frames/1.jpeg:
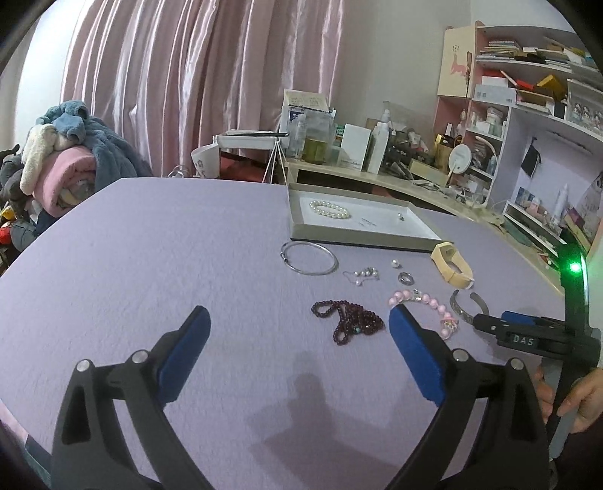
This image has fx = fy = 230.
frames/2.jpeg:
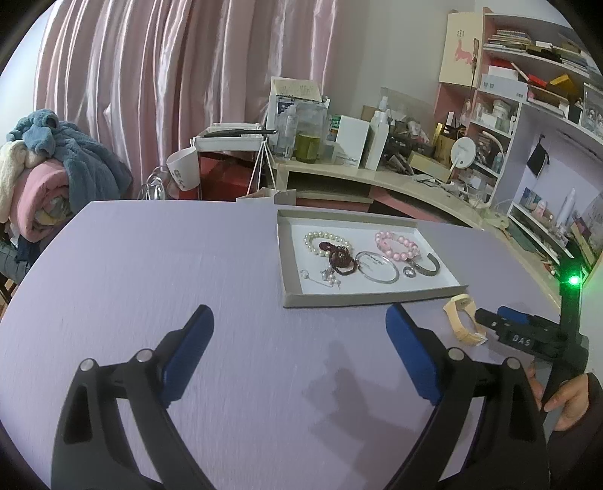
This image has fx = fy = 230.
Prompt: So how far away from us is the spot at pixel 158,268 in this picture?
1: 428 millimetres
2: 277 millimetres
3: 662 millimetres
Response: 2

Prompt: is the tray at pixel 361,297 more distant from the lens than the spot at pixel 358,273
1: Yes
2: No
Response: 2

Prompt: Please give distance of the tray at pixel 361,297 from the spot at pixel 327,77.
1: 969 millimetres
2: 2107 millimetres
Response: 1

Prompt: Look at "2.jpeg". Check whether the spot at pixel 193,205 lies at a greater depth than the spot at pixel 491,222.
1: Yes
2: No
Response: 2

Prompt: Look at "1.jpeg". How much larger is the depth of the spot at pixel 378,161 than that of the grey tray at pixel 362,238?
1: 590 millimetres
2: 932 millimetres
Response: 1

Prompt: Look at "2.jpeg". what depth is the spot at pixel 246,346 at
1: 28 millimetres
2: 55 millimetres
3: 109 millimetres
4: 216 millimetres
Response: 4

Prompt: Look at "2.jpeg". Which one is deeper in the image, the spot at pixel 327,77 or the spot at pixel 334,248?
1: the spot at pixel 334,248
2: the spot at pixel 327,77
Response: 2

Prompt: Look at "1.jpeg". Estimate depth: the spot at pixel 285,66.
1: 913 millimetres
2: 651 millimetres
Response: 1

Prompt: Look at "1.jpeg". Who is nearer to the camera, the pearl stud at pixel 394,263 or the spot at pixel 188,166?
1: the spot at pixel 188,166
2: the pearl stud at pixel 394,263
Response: 2

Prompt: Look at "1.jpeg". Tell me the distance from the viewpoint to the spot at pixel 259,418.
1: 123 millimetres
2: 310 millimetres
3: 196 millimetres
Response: 1

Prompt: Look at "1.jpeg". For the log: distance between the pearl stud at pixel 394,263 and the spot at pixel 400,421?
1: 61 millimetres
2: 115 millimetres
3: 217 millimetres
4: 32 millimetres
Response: 3

